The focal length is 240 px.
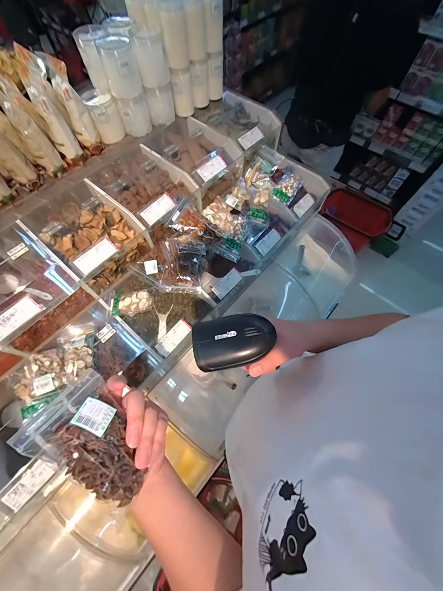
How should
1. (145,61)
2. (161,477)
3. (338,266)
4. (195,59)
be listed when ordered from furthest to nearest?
(338,266) → (195,59) → (145,61) → (161,477)

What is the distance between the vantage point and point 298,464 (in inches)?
8.66

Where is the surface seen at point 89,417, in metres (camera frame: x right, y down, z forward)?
(-0.139, 0.129, 0.253)

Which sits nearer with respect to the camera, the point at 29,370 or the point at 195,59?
the point at 29,370

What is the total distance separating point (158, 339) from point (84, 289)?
214 millimetres

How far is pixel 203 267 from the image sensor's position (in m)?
0.64

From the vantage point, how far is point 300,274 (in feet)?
3.38

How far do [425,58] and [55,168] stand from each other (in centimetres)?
168.9

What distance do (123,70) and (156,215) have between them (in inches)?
13.97

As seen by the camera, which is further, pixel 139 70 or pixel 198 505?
pixel 139 70

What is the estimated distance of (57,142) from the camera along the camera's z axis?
1.994 ft

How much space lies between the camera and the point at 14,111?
52.1cm

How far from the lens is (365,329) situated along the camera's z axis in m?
0.38

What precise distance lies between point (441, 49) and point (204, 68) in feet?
3.94

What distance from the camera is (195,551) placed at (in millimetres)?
290

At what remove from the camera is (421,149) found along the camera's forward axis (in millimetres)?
1401

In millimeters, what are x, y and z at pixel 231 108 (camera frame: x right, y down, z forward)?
(35, -649, 826)

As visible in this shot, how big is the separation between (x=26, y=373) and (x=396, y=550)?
0.66m

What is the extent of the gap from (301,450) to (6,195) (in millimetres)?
799

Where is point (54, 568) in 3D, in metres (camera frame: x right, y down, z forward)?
(-0.525, 0.855, 0.747)

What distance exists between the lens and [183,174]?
0.66 meters

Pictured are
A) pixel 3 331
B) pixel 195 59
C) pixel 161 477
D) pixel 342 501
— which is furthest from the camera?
pixel 195 59

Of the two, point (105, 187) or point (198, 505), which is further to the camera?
point (105, 187)
